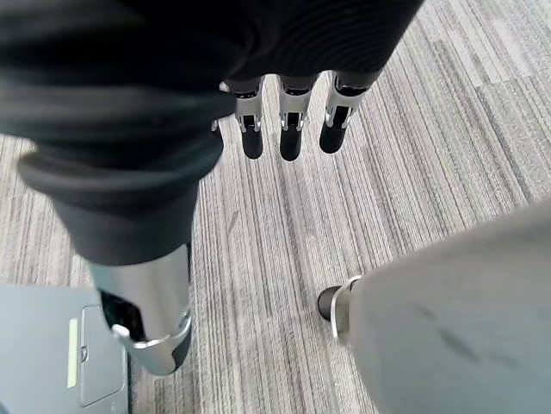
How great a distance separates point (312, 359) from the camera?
0.475m

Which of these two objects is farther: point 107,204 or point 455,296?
point 455,296

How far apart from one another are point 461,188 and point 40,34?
0.613 metres

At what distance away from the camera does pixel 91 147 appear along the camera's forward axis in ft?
0.159

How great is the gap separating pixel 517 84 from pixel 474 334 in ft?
2.199

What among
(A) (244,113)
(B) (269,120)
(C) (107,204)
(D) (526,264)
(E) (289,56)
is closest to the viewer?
(C) (107,204)

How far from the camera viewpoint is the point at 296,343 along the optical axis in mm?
485

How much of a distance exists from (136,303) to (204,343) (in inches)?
19.74

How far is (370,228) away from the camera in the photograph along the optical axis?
1.685 feet

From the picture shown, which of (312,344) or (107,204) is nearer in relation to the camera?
(107,204)

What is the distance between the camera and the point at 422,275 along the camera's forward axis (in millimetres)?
127

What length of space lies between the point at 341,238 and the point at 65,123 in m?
0.509

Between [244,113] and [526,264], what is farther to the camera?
[244,113]

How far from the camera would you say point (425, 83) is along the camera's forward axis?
0.567 meters

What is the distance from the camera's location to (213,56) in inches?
2.15

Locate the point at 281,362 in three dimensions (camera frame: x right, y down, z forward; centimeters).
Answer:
(3.4, 25.2, 48.3)

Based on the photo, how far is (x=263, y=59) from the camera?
7.7 cm

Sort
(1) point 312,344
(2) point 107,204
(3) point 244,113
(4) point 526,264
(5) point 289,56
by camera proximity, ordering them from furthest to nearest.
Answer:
(1) point 312,344 → (3) point 244,113 → (4) point 526,264 → (5) point 289,56 → (2) point 107,204

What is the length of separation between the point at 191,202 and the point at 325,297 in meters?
0.453

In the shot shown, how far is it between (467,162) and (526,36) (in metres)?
0.319

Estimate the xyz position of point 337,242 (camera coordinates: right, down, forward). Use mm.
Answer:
(143, 43, 517)

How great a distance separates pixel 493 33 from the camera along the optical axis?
564mm

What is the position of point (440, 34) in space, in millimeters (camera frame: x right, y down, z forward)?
(387, -401, 588)
